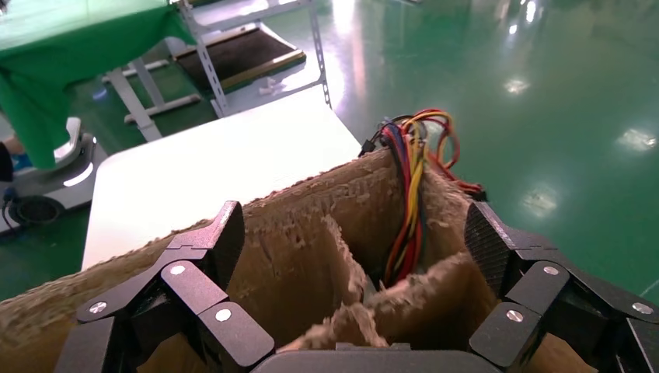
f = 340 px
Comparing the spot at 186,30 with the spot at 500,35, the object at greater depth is the spot at 500,35.
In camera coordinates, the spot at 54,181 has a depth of 1.57 metres.
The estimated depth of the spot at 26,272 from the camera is 1.48 metres.
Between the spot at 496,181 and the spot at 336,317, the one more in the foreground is the spot at 336,317.
